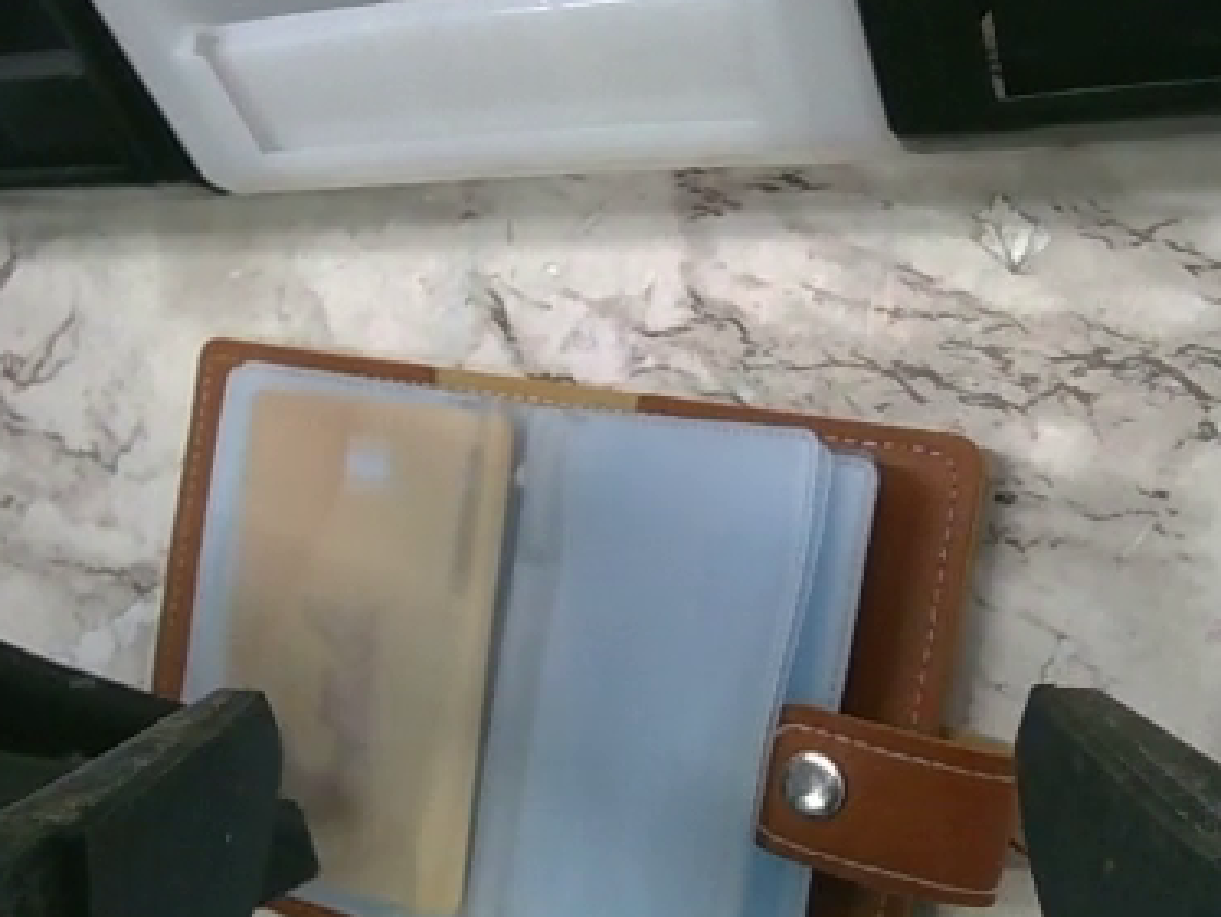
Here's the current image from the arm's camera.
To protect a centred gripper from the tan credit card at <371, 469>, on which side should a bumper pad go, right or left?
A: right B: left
B
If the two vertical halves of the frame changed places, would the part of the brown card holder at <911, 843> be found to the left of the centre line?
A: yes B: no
A
